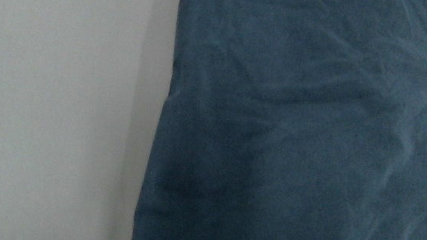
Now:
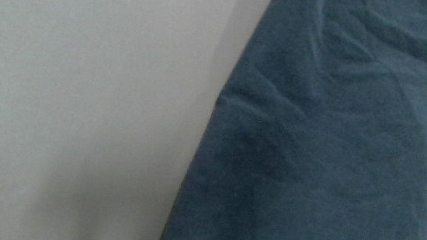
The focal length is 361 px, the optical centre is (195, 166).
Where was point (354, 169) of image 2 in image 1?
out of view
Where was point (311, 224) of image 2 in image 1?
out of view
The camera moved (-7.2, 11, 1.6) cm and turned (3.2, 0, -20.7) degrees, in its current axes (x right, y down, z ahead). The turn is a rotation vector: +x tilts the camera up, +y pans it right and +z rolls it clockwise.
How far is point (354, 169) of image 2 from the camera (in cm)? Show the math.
Match in image 1: out of view, so can't triangulate
Depth ≈ 19.2 cm
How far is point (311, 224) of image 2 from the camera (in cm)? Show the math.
Match in image 1: out of view, so can't triangulate
Depth ≈ 18.0 cm
